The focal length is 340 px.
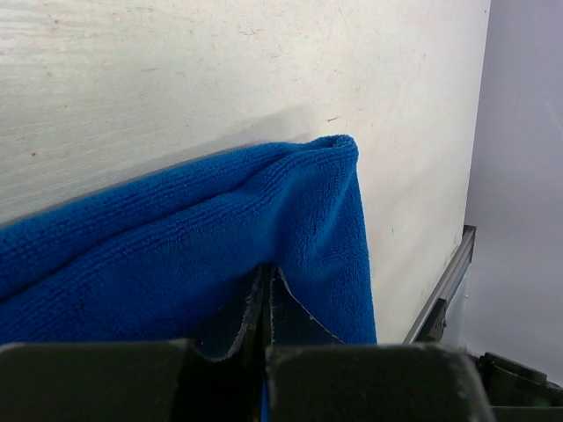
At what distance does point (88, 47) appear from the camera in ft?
0.29

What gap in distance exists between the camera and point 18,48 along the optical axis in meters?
0.08

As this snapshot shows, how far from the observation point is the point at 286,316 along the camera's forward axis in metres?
0.09

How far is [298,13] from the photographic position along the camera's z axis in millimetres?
150

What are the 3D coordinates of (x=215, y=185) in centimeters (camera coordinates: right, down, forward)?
(-2.5, -1.0, 11.9)

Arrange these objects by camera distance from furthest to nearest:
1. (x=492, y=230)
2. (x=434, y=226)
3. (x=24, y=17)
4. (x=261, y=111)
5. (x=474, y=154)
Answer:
(x=492, y=230), (x=474, y=154), (x=434, y=226), (x=261, y=111), (x=24, y=17)

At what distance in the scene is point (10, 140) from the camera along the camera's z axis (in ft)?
0.26

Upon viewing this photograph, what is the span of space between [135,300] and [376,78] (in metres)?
0.19

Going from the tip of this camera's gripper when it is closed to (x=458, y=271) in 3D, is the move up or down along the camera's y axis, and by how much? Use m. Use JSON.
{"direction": "down", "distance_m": 0.070}

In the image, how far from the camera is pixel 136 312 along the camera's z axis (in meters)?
0.10

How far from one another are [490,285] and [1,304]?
0.73 meters

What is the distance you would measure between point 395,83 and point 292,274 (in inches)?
6.79

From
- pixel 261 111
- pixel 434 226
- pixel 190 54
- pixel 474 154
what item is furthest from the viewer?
pixel 474 154

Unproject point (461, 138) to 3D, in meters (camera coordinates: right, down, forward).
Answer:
(0.223, -0.096, 0.435)

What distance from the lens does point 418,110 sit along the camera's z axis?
29.1cm

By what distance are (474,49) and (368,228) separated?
1.012ft

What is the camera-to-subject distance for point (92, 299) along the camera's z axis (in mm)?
89

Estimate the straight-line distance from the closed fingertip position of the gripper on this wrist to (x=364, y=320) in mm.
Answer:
48

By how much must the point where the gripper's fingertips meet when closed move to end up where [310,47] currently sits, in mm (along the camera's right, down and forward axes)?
(19, -103, 12)

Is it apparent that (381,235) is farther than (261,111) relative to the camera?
Yes

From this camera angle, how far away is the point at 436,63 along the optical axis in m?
0.31

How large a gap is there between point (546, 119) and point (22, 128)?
2.005ft

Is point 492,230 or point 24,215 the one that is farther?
point 492,230

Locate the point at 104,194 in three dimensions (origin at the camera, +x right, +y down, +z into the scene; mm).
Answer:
(-50, -5, 94)

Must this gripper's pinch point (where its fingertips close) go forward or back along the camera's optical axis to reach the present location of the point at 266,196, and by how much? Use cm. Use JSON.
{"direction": "back", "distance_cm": 2.1}

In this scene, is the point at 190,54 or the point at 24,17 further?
the point at 190,54

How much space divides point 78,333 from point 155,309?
22 mm
